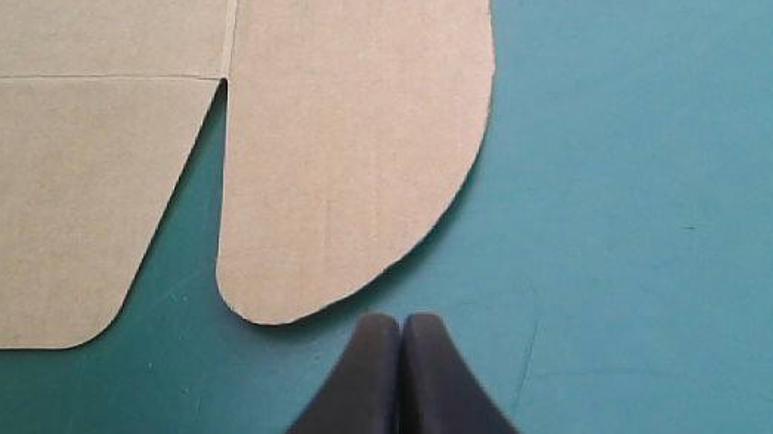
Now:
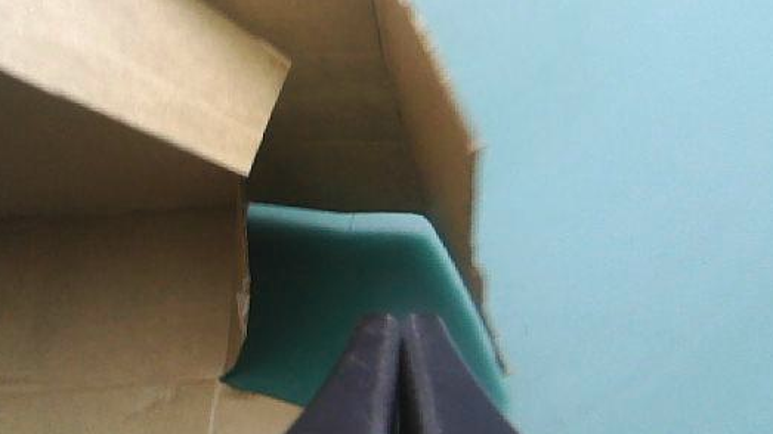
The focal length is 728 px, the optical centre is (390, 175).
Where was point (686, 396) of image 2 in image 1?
[712, 84]
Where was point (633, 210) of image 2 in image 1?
out of view
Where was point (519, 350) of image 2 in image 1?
[510, 24]
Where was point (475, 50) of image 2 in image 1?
out of view
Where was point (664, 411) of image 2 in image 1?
[682, 99]
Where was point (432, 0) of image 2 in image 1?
out of view
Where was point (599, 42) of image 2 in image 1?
out of view
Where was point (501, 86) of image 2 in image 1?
out of view
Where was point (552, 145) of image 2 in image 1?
out of view
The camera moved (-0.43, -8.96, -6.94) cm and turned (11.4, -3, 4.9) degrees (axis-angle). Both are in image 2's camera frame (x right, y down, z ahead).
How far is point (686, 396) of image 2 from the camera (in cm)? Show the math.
In image 1: (712, 84)
Lens distortion: small
Corrected for the turn = (712, 84) rotated by (-11.4, 3, -4.9) degrees = (753, 200)
Parallax in y = 200 − 396 = -196 px
Pixels from centre = 200 − 175 = 25 px
Depth = (focal length × move down − pixels from centre × move ahead) ÷ parallax = (728 × (-8.96) − 25 × (-6.94)) ÷ (-196) = (-6522.88 − (-173.5)) ÷ (-196) = -6349.38 ÷ (-196) = 32.4 cm
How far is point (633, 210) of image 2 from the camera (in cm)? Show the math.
In image 1: out of view, so can't triangulate
Estimated depth ≈ 38.2 cm
